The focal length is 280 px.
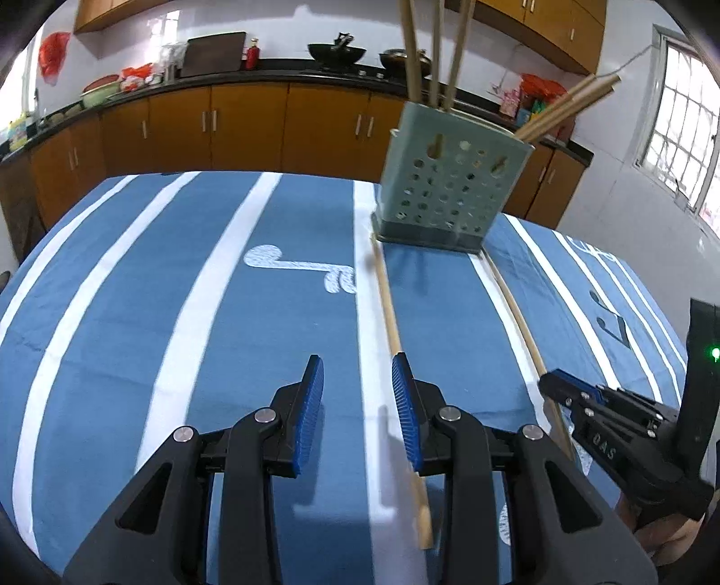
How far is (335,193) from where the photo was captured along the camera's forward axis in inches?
13.63

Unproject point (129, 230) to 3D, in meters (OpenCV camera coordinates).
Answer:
(-0.260, -0.071, 0.230)

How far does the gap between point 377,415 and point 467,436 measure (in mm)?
96

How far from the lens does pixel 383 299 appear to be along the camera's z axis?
0.226m

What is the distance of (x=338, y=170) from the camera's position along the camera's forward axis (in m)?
1.338

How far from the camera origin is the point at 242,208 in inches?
11.35

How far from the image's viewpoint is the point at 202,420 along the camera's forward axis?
0.129 meters

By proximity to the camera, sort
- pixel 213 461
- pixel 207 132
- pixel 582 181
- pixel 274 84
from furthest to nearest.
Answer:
1. pixel 582 181
2. pixel 207 132
3. pixel 274 84
4. pixel 213 461

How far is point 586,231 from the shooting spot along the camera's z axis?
1.412 meters

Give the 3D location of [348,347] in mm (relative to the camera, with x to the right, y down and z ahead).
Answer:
(-7, 37, 186)

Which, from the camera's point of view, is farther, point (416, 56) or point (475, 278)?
point (475, 278)

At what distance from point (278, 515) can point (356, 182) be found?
39.1cm

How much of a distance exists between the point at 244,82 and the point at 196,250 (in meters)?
1.232

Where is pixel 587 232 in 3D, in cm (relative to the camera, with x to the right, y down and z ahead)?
(157.7, -41.4, 140.8)

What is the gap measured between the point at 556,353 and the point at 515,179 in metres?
0.178

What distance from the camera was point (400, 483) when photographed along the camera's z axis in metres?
0.126

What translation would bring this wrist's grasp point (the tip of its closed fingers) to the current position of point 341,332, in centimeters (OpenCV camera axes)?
(-1.2, -0.7, 6.4)

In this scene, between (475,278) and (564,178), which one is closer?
(475,278)

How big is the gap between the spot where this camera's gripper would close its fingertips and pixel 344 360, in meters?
0.050

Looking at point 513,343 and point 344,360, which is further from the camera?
point 513,343

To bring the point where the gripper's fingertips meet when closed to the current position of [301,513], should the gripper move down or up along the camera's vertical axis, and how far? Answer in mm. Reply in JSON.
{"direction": "down", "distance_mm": 77}

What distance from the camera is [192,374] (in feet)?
0.481

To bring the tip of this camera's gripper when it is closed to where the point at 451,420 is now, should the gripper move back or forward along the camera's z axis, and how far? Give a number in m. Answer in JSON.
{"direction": "back", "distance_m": 0.056}

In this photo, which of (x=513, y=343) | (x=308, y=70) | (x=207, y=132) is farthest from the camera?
(x=308, y=70)

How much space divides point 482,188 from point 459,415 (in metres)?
0.239

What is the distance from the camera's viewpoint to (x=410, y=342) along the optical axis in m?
0.199

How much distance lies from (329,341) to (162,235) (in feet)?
0.692
